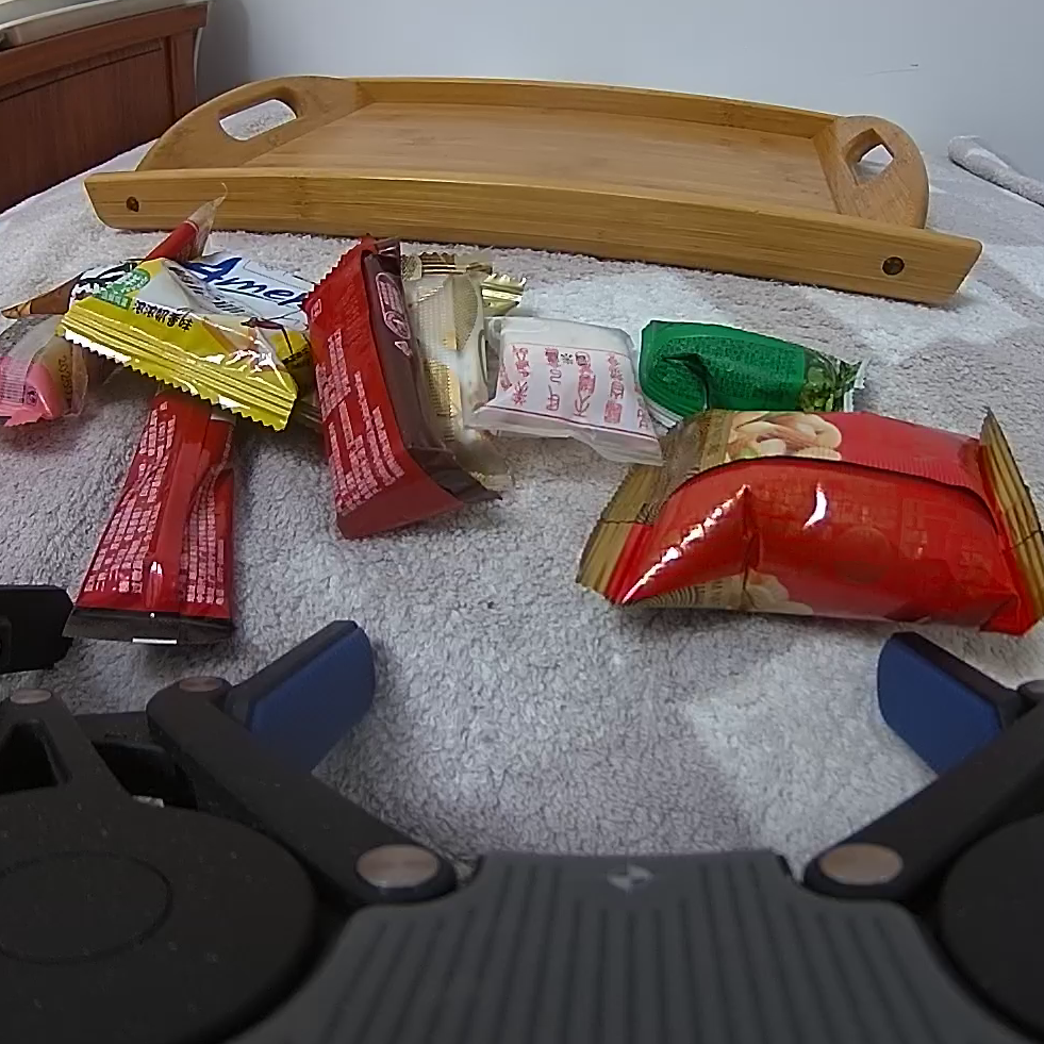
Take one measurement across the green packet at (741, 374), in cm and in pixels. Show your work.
Real size ≈ 5.9 cm
Edge pixels: (638, 374), (859, 374)
Apparent size = 859 − 638 = 221 px
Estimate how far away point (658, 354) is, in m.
0.20
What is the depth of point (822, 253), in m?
0.27
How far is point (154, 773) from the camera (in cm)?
7.3
